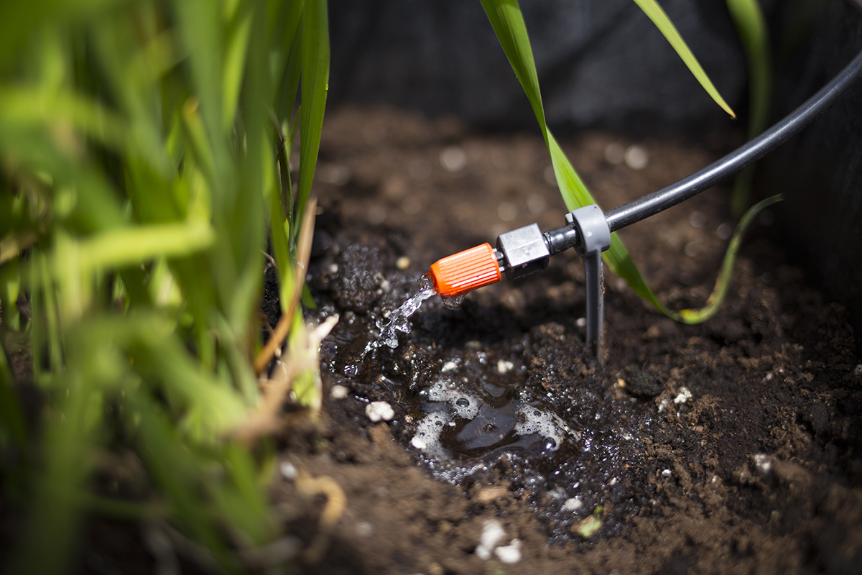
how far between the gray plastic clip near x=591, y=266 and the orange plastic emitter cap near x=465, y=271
~3.6 cm
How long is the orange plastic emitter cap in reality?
~1.9 cm
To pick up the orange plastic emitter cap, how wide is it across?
~1.1 cm
